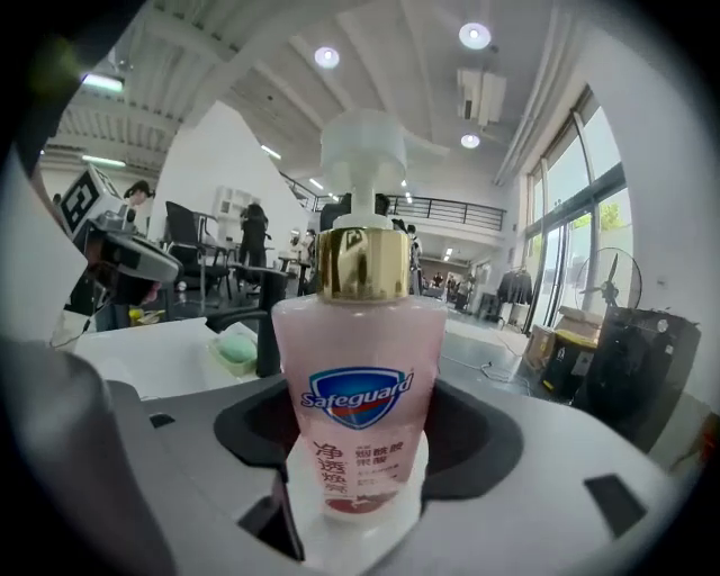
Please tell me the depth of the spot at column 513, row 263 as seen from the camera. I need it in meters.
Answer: Maybe 4.077 m.
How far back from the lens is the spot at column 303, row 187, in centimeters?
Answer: It's 758.0 cm away.
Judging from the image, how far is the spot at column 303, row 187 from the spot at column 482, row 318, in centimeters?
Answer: approx 961.4 cm
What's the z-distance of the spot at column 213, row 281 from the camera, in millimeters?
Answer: It's 2211 mm away.
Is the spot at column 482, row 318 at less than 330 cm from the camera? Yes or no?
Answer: No
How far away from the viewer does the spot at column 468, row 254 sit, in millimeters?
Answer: That's 6251 mm.
